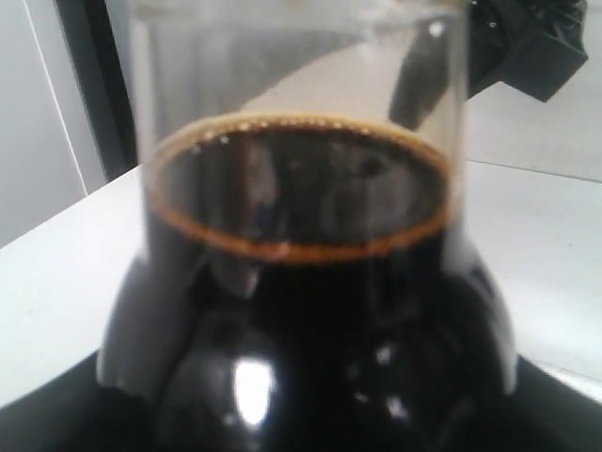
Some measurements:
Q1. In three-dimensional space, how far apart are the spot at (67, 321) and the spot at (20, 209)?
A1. 627 mm

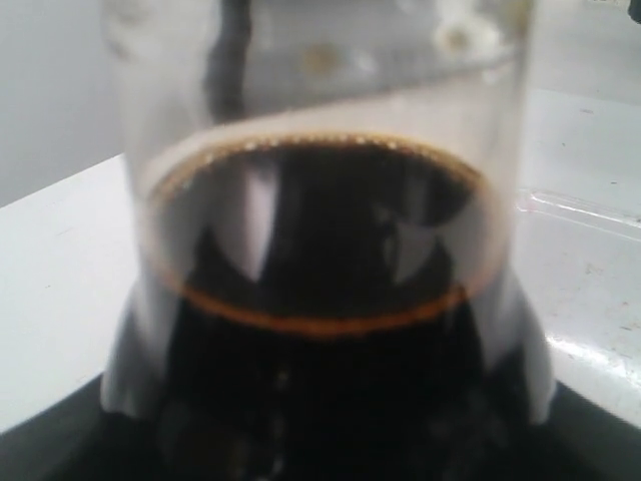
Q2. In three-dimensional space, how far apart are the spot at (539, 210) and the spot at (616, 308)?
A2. 110 mm

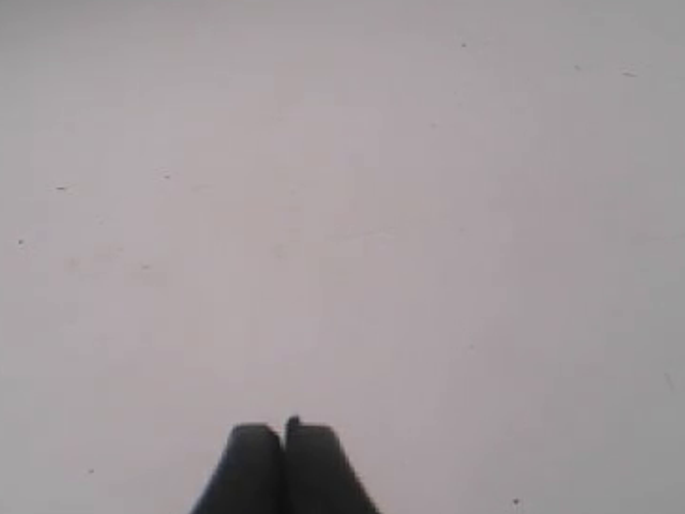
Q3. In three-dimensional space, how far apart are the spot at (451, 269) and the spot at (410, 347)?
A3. 38 mm

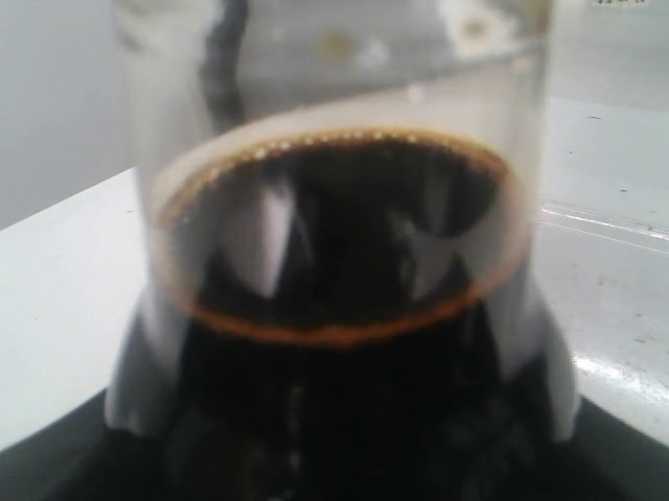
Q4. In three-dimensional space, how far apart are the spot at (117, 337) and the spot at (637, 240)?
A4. 357 mm

